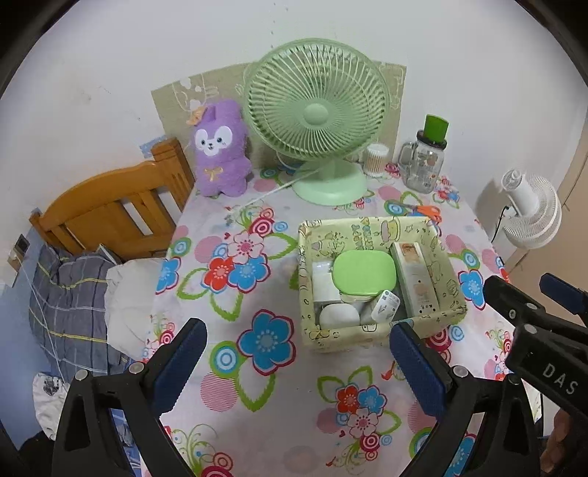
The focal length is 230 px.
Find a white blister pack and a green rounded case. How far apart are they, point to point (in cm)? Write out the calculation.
White blister pack: at (385, 305), depth ≈ 25.6 cm
Green rounded case: at (364, 271), depth ≈ 30.6 cm
Difference across the image ≈ 4.1 cm
Depth difference = 30.6 - 25.6 = 5.0 cm
Distance = √(difference across the image² + depth difference²) = √(4.1² + 5.0²) = 6.5 cm
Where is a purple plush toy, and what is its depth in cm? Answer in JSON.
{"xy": [221, 150], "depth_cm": 41.5}
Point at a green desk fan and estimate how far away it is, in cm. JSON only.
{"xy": [316, 120], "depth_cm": 26.9}
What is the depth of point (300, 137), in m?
0.30
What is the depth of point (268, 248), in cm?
39.7
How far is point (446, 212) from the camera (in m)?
0.43
